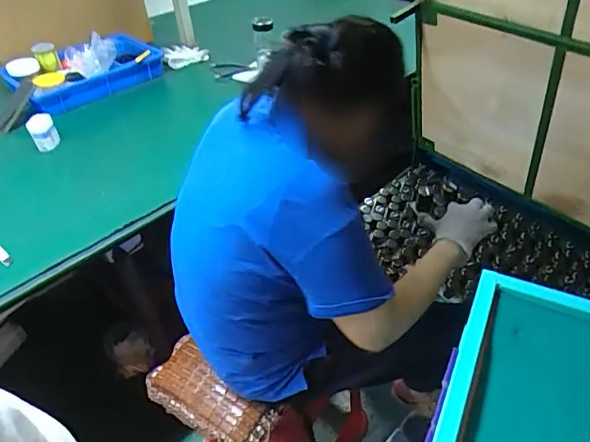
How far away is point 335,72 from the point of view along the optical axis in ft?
2.204

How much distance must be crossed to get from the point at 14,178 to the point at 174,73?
2.223 feet

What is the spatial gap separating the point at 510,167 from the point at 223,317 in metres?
1.177

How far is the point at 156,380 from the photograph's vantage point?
1.069 meters

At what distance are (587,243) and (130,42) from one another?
1.640 meters

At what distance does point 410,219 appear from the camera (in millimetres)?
1490

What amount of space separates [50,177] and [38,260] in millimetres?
235

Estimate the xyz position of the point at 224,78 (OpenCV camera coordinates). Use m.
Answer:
(-0.247, -0.499, 1.639)

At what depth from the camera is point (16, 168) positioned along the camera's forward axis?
1.357m

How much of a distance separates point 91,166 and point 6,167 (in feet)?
0.778

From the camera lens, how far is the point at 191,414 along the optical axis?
99.0 centimetres

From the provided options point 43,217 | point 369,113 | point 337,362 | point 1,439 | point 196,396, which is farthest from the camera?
point 43,217

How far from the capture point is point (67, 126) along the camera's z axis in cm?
142.8

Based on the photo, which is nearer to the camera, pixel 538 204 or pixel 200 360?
pixel 200 360

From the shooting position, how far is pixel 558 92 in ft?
3.929

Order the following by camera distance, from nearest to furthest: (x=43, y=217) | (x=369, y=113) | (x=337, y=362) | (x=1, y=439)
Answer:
(x=1, y=439) → (x=369, y=113) → (x=337, y=362) → (x=43, y=217)

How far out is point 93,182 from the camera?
1.301 m

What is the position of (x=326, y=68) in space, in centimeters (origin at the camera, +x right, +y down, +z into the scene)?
(4.6, -21.9, 66.2)

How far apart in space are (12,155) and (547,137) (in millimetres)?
1572

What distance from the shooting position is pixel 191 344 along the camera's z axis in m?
1.102

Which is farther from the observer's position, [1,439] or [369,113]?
[369,113]

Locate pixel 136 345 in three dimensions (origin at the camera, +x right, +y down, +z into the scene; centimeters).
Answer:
(-50.2, 39.6, 150.4)

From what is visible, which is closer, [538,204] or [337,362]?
[337,362]
